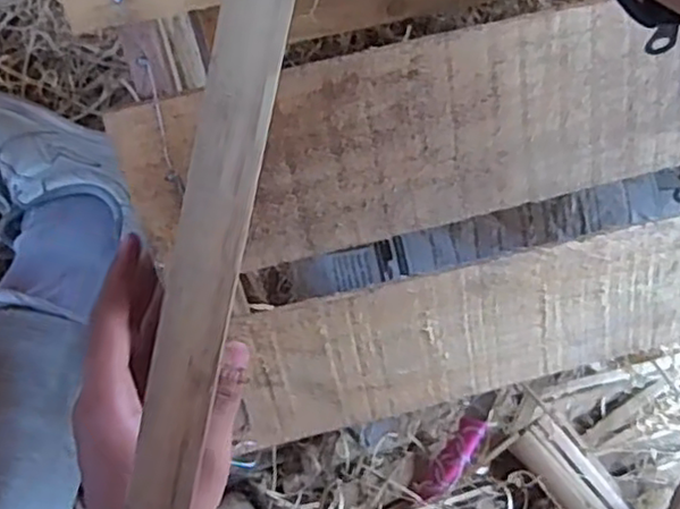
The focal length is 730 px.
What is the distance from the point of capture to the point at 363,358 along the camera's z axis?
0.403 metres

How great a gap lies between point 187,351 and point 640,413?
50.8 cm

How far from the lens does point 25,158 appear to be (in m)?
0.648

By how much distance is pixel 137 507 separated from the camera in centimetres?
26.2

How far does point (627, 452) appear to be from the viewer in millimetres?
642

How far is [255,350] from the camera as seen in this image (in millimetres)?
386

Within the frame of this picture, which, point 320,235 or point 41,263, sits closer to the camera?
point 320,235

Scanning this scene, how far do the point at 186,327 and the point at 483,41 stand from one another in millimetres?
179

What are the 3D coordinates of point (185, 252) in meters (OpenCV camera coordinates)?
(-0.054, -0.001, 0.254)

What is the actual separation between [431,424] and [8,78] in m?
0.543

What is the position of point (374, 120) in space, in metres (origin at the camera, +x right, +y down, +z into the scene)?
(0.015, -0.061, 0.329)

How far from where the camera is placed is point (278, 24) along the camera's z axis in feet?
0.813

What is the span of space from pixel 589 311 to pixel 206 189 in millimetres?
255

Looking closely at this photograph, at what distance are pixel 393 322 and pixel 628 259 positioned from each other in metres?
0.134

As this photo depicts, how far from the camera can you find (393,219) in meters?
0.358

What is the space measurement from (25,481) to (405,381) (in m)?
0.289

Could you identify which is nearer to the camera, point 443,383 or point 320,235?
point 320,235

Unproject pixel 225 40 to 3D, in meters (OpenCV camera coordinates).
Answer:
(-0.039, -0.073, 0.247)

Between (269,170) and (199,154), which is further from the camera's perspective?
(269,170)

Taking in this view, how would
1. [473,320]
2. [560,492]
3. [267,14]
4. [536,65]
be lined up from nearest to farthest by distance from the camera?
1. [267,14]
2. [536,65]
3. [473,320]
4. [560,492]

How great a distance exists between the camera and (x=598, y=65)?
33.3 centimetres

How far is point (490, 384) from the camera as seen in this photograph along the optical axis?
0.429 metres

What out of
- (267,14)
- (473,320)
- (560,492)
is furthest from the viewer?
(560,492)
